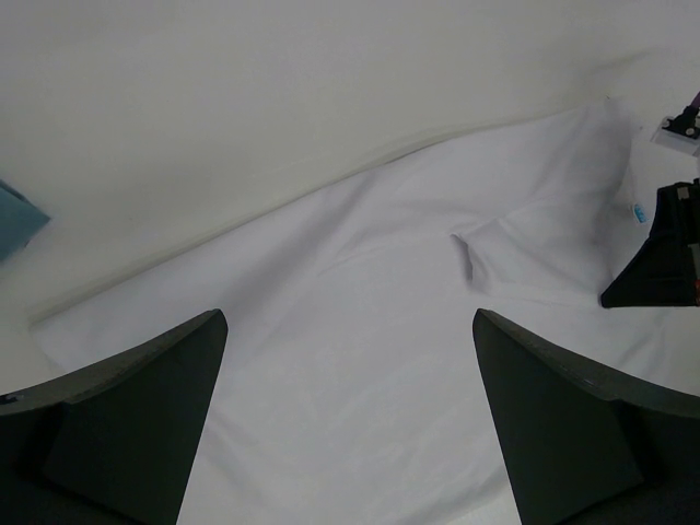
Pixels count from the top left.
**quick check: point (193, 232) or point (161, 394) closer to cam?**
point (161, 394)

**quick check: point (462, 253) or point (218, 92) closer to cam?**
point (218, 92)

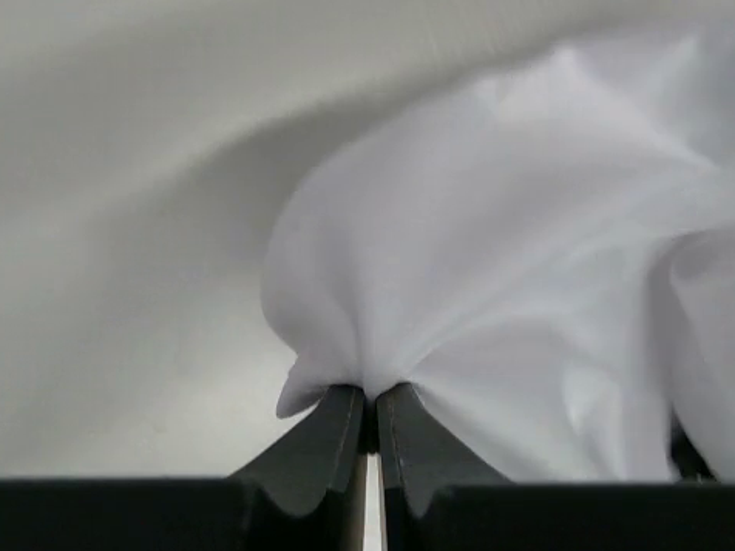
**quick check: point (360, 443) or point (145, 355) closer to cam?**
point (360, 443)

